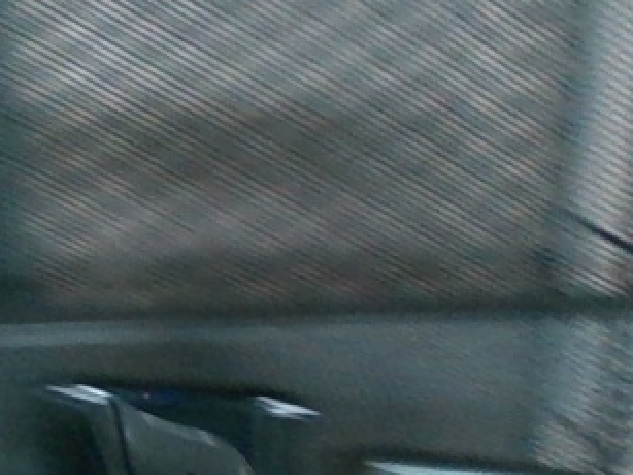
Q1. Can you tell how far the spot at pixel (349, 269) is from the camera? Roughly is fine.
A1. Around 14 inches

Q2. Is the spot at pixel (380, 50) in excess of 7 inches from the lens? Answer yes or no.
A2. Yes

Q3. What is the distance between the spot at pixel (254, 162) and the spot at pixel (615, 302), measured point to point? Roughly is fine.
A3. Around 7 inches

